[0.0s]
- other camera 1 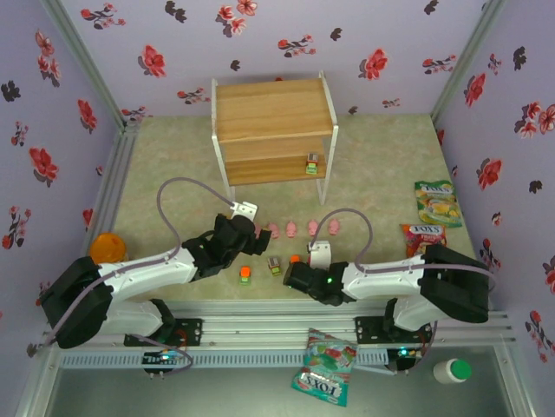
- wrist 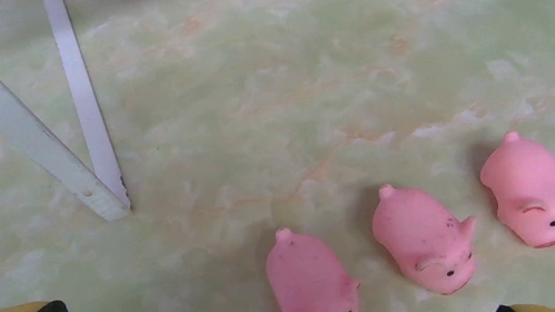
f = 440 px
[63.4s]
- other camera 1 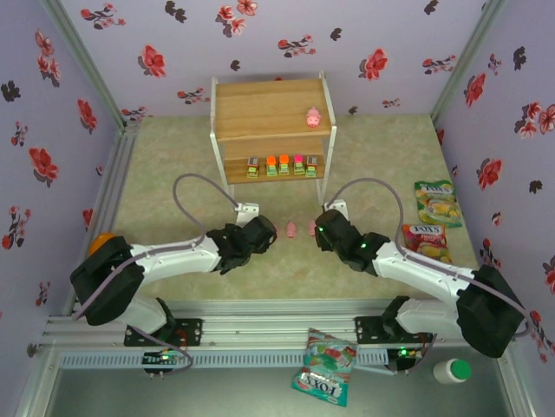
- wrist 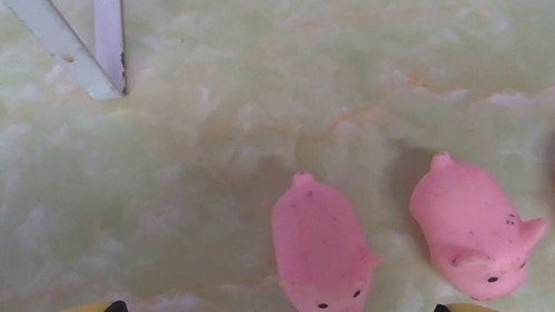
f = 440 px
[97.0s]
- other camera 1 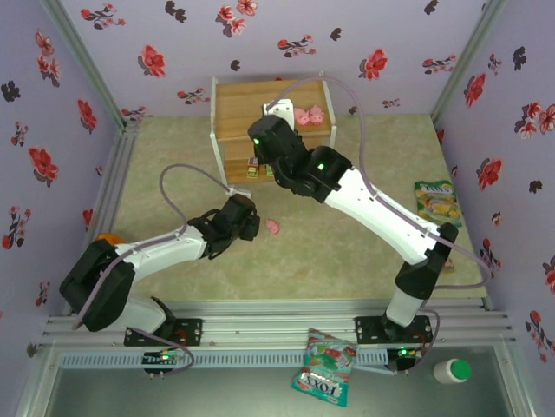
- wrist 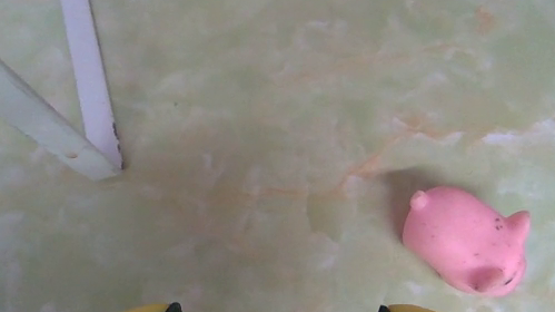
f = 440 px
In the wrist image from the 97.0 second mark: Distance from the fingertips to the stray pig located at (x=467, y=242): 8 cm.
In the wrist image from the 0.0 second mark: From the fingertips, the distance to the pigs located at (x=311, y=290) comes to 7 cm.
